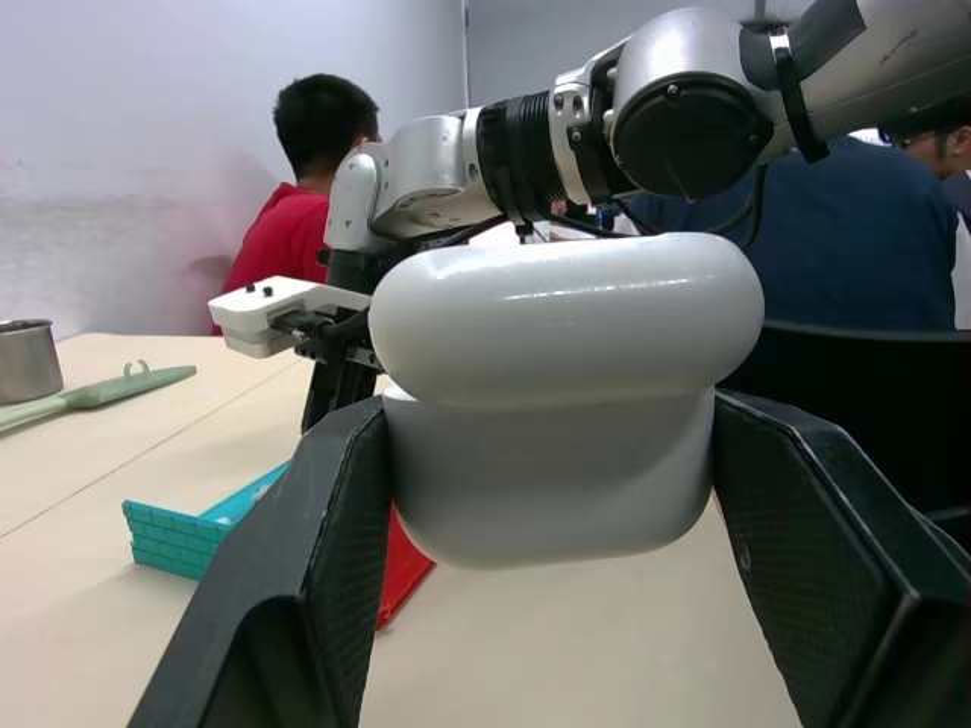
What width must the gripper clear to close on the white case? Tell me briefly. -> For the white case, the width is 0.049 meters.
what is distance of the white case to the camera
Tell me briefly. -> Seen from the camera, the white case lies at a depth of 0.079 meters.
